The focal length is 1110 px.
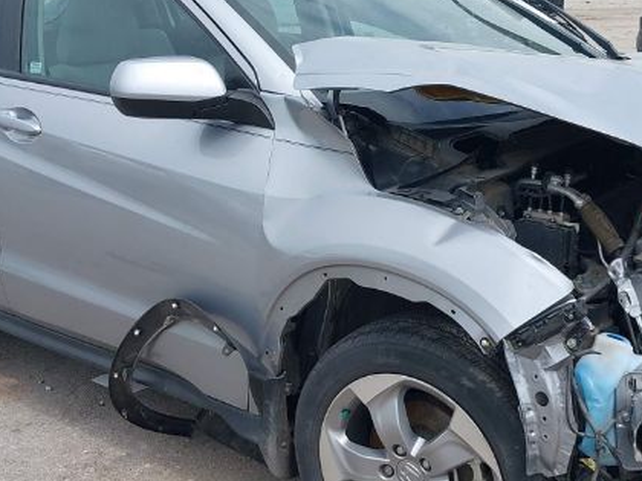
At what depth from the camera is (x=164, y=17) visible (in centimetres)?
364

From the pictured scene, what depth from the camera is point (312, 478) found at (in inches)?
127

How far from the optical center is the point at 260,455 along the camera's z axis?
11.3 ft

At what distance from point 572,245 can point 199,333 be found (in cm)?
120

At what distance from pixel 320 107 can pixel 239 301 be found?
2.06ft

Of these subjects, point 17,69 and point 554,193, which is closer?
point 554,193

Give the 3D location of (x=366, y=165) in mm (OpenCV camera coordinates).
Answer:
(126, -209, 3101)

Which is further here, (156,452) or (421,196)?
(156,452)

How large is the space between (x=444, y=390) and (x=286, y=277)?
1.94 ft

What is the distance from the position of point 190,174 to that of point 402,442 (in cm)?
104

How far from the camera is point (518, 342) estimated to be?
2724 millimetres

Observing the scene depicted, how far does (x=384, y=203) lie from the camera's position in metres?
3.02

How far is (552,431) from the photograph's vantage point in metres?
2.69

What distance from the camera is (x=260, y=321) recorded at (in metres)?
3.29

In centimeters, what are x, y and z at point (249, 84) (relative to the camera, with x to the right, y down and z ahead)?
(-21, -47, 335)

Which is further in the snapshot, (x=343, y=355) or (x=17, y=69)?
(x=17, y=69)

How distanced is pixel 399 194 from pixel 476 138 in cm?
42

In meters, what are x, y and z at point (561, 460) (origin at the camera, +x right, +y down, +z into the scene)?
(0.59, 0.54, 2.70)

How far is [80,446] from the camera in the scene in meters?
4.16

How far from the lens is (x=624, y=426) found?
2.67 meters

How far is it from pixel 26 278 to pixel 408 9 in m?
1.67

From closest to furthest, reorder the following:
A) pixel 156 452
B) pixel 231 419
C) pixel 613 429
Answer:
pixel 613 429, pixel 231 419, pixel 156 452

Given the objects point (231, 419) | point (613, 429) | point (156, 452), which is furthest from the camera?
point (156, 452)
